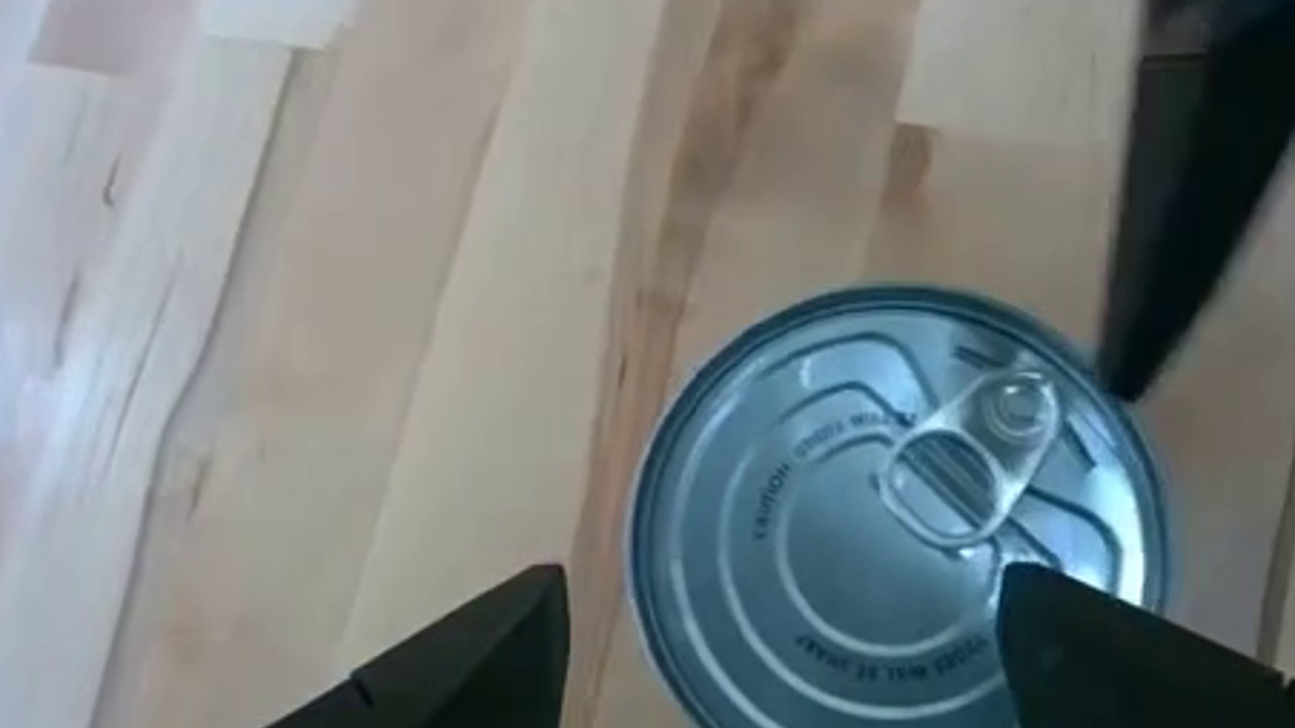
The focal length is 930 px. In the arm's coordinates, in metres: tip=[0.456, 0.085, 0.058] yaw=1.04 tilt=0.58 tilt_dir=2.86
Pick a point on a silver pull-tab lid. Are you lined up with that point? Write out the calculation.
Silver pull-tab lid: at (961, 468)
Where the gripper would land: (806, 605)
Error right in the image ≈ 0.024 m
Error up in the image ≈ 0.020 m
Image right, in the arm's axes = (cos(yaw), sin(yaw)) = (cos(1.04), sin(1.04)) = (0.506, 0.862)
Image up, in the arm's axes = (-sin(yaw), cos(yaw)) = (-0.862, 0.506)
Move = error right × image right + error up × image up = 0.024 × (0.506, 0.862) + 0.020 × (-0.862, 0.506) = (-0.005, 0.031) m
New position = tip + move = (0.456, 0.085) + (-0.005, 0.031) = (0.451, 0.116) m
Distance to move = √((-0.005)² + 0.031²) = 0.031 m
Lined up (within 0.02 m)? 0.031 ≥ 0.02, so no
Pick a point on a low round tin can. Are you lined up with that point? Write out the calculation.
Low round tin can: at (898, 451)
Where the gripper would land: (806, 605)
Error right in the image ≈ 0.015 m
Error up in the image ≈ 0.022 m
Image right, in the arm's axes = (cos(yaw), sin(yaw)) = (cos(1.04), sin(1.04)) = (0.506, 0.862)
Image up, in the arm's axes = (-sin(yaw), cos(yaw)) = (-0.862, 0.506)
Move = error right × image right + error up × image up = 0.015 × (0.506, 0.862) + 0.022 × (-0.862, 0.506) = (-0.011, 0.024) m
New position = tip + move = (0.456, 0.085) + (-0.011, 0.024) = (0.445, 0.109) m
Distance to move = √((-0.011)² + 0.024²) = 0.026 m
Lined up (within 0.02 m)? 0.026 ≥ 0.02, so no
